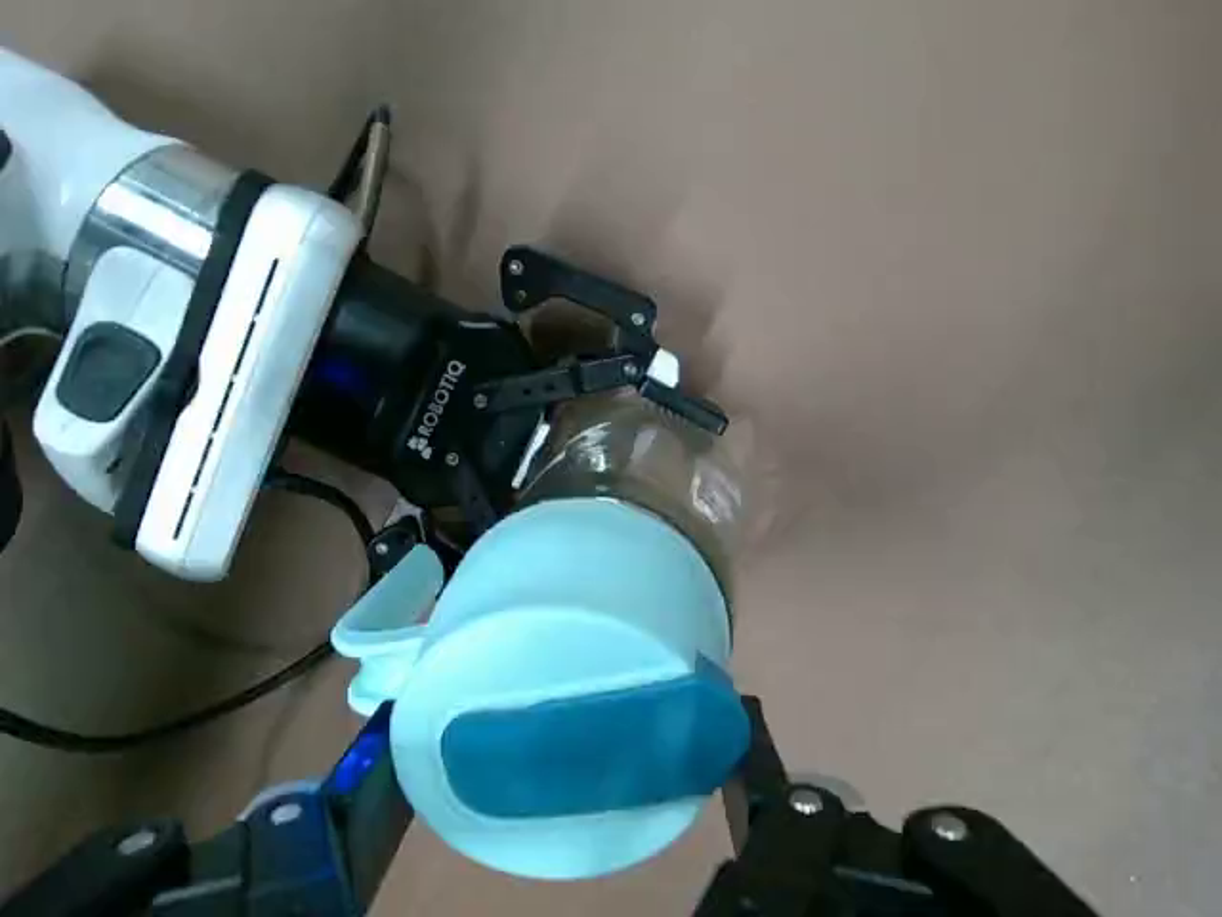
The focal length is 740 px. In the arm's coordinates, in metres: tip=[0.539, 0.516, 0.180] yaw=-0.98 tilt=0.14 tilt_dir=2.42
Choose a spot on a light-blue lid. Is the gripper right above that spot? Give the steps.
Light-blue lid: pixel (566, 707)
Going straight down, the gripper lands at: (572, 720)
Gap right in the image ≈ 0.005 m
Gap up in the image ≈ 0.020 m
Image right, in the arm's axes = (cos(yaw), sin(yaw)) = (cos(-0.98), sin(-0.98)) = (0.557, -0.830)
Image up, in the arm's axes = (-sin(yaw), cos(yaw)) = (0.830, 0.557)
Move = gap right × image right + gap up × image up = 0.005 × (0.557, -0.830) + 0.020 × (0.830, 0.557) = (0.019, 0.007) m
Goal = tip + move = (0.539, 0.516) + (0.019, 0.007) = (0.558, 0.523) m
Length of the move = √(0.019² + 0.007²) = 0.02025 m
Lined up (within 0.02 m)? 0.02025 ≥ 0.02, so no
